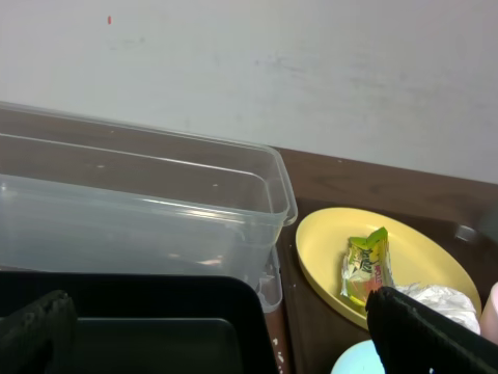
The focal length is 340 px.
**Question:** Is the tub at pixel (x=92, y=197) within a 20 centimetres straight-line reach from the fingertips of the gripper?
a. Yes
b. No
**Answer:** a. Yes

**Question:** Would you say the black tray at pixel (x=144, y=322) is to the left of my fingertips?
a. Yes
b. No
**Answer:** a. Yes

**Question:** Tell me whether the tub at pixel (x=92, y=197) needs to go down or up in the image to reach the black tray at pixel (x=144, y=322).
a. down
b. up
**Answer:** a. down

